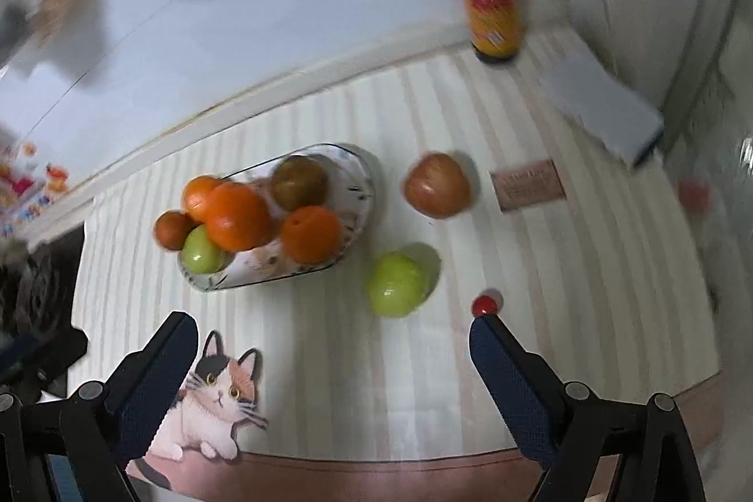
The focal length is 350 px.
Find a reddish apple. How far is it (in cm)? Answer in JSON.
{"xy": [436, 185], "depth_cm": 31.1}
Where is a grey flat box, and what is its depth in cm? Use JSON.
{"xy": [601, 109], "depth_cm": 29.8}
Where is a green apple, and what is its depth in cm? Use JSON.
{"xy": [398, 284], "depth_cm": 29.9}
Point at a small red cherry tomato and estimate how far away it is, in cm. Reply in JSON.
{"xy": [485, 304], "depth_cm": 29.0}
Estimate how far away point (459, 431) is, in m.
0.264
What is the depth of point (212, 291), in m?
0.441
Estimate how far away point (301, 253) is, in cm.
35.2
